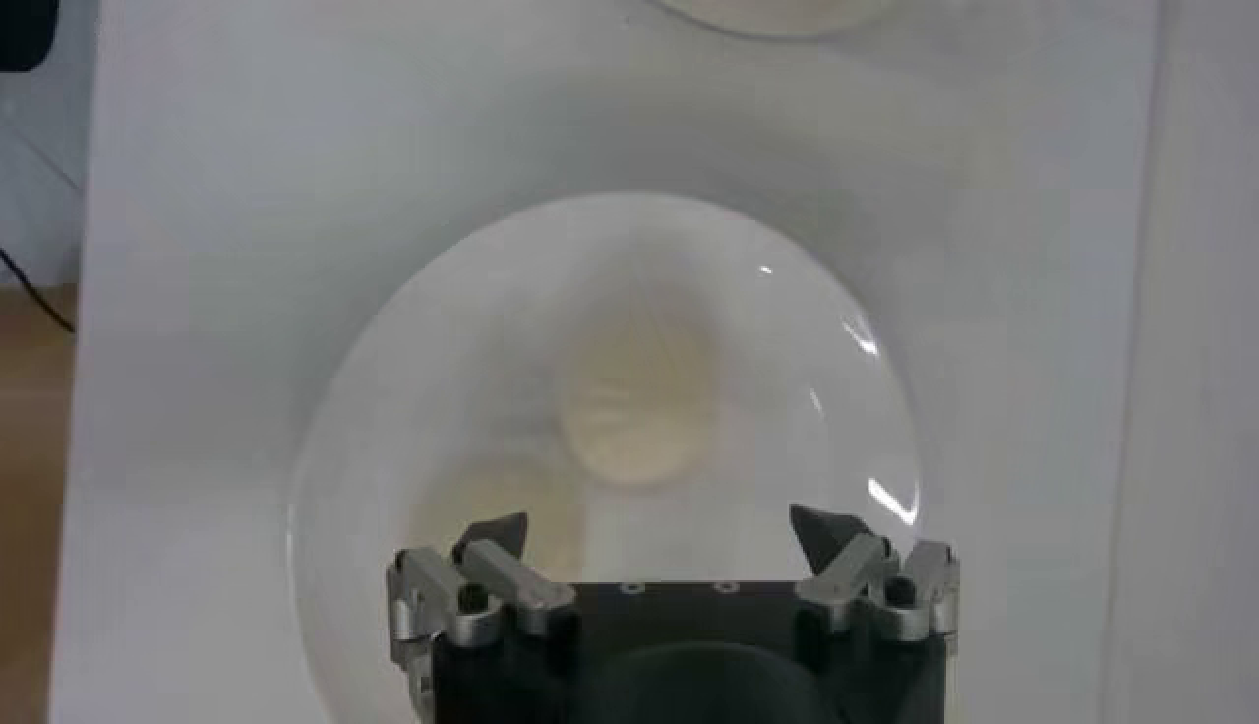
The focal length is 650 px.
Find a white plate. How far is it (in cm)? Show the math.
Position in the image: (435, 443)
Endpoints: (294, 526), (865, 325)
Size in pixels = √((865 − 294)² + (526 − 325)²) = 605 px
True size ≈ 28.7 cm
Depth = focal length × true size / size in pixels = 650 × 28.7 / 605 = 30.8 cm
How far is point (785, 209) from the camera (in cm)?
34.3
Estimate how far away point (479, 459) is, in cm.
29.5
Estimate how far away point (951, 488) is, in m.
0.380
